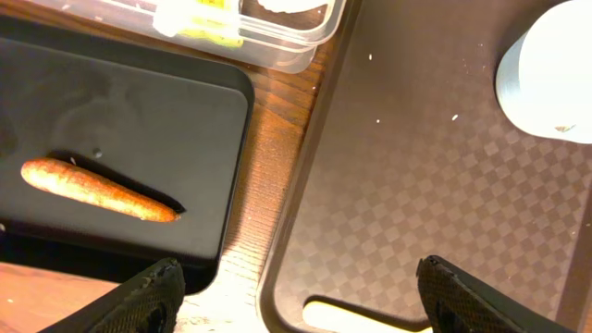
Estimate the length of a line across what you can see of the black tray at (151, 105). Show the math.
Actual size ≈ 20.5 cm
Opposite edges: (80, 274), (130, 44)
Size in pixels = √((130 − 80)² + (274 − 44)²) = 235 px
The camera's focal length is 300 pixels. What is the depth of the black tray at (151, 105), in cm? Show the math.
Distance = focal length × actual size ÷ size in pixels = 300 × 20.5 ÷ 235 = 26.2 cm
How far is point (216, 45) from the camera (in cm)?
26.3
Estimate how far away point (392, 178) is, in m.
0.285
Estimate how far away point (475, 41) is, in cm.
29.3
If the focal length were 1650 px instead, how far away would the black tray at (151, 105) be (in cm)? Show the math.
Distance = focal length × actual size ÷ size in pixels = 1650 × 20.5 ÷ 235 = 143.9 cm
